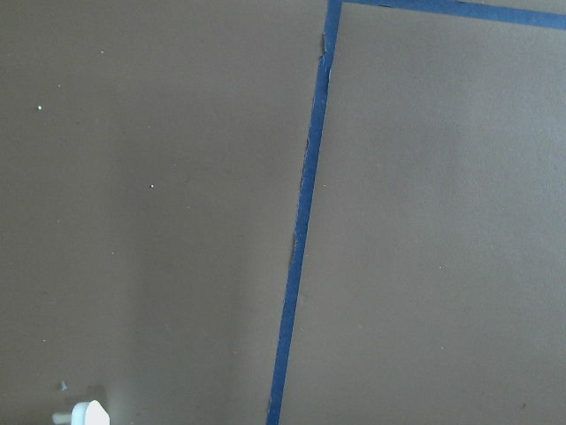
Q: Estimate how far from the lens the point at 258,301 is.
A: ~12.8 in
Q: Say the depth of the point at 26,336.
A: ~13.3 in
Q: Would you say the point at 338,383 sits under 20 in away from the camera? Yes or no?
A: Yes
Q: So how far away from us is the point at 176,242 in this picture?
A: ~12.8 in
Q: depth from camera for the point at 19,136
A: ~12.6 in
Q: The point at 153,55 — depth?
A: ~12.2 in
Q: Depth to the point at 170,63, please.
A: ~12.2 in
